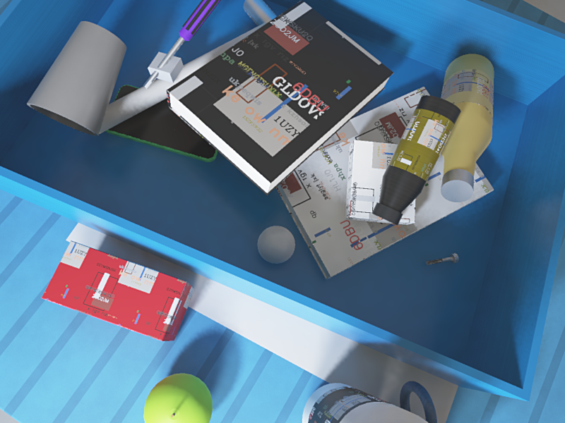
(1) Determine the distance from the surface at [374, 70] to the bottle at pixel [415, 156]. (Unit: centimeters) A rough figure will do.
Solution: Around 13 cm, point to point.
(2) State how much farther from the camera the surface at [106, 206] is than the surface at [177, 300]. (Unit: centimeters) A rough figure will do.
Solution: Just about 9 cm.
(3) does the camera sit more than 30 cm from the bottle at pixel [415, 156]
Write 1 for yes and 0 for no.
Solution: 1
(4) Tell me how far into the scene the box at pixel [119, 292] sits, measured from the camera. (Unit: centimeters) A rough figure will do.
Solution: Around 41 cm.
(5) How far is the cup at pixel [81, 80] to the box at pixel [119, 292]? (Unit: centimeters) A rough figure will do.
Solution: Approximately 22 cm.
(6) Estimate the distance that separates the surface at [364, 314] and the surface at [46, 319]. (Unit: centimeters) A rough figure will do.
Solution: Around 35 cm, point to point.
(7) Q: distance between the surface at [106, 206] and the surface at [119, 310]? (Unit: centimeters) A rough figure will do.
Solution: ~15 cm
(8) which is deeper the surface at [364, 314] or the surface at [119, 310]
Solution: My answer is the surface at [364, 314].
